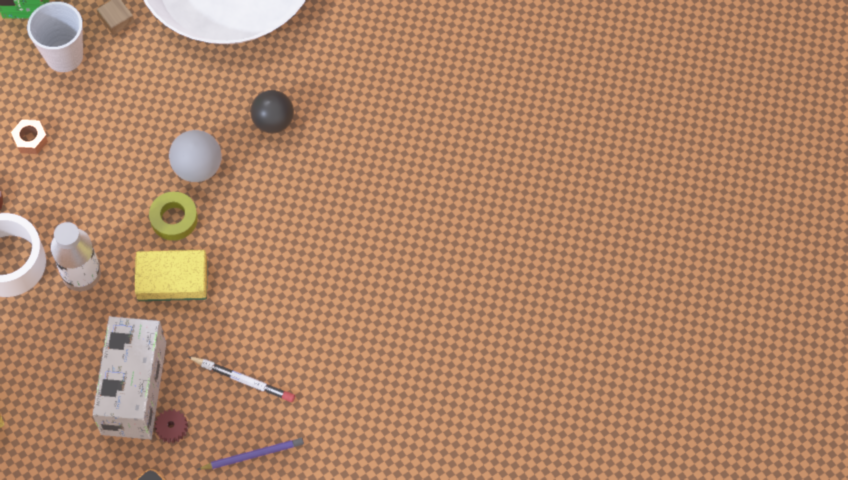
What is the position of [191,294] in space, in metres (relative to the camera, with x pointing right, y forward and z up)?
(-0.290, 2.538, -0.068)

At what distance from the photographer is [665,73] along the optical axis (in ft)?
8.832

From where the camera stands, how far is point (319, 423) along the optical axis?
249.0cm

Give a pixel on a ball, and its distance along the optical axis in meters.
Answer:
(195, 156), 2.568 meters

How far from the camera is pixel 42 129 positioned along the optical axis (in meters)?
2.631

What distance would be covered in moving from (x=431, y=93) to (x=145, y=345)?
0.523 meters

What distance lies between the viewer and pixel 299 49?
270.4cm

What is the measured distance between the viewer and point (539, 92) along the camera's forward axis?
2679 millimetres

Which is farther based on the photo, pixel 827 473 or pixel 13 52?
pixel 13 52

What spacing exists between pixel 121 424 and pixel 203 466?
0.367ft

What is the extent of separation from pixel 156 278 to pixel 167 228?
0.245ft

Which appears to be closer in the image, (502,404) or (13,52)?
(502,404)

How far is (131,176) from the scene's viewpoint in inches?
103.40

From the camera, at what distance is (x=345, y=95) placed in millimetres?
2676

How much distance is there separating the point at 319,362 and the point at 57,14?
1.912 feet

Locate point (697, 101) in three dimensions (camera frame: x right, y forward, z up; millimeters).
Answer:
(360, 2675, 182)

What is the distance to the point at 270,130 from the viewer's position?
2621 millimetres

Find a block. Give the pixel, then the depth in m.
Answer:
(115, 16), 2.700 m
